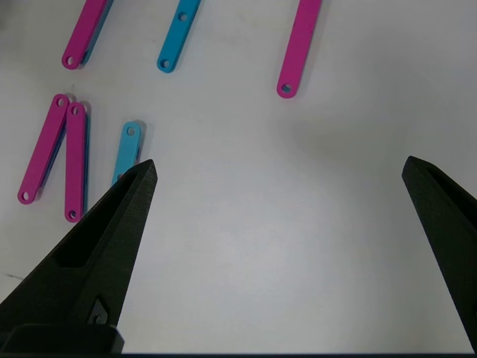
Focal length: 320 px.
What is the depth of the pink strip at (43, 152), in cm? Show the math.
Real size ≈ 12.9 cm
Opposite edges: (24, 204), (65, 95)
Apparent size = √((65 - 24)² + (204 - 95)²) = 116 px
Depth = focal length · real size / apparent size = 320 · 12.9 / 116 = 35.6 cm
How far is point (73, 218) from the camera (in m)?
0.353
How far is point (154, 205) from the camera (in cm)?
34.2
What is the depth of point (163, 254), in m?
0.340
